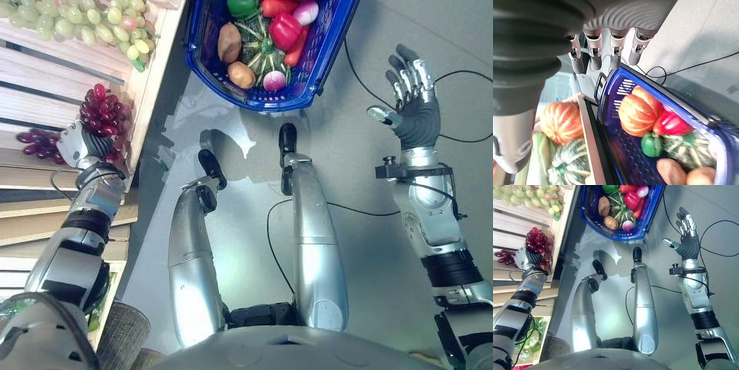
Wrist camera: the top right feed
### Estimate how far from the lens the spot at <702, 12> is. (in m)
I'd say 0.637 m.

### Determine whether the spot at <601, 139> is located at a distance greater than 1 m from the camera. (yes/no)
No.

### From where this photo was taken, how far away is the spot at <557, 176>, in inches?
17.0 in or so.

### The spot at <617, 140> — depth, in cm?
The depth is 52.1 cm.

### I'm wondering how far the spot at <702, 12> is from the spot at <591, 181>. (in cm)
Around 80.8 cm, point to point.

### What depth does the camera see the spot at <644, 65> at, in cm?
Maybe 90.2 cm.

